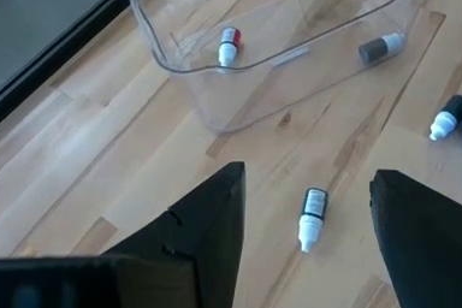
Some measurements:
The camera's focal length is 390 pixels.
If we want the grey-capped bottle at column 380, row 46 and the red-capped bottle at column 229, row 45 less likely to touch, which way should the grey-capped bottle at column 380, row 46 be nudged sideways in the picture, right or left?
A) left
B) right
B) right
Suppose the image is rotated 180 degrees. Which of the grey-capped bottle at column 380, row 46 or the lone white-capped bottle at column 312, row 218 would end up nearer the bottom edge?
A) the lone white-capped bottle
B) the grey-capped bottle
B) the grey-capped bottle
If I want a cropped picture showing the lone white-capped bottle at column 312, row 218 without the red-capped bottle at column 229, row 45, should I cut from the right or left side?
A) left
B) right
A) left
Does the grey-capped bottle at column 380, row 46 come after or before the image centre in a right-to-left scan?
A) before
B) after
A) before
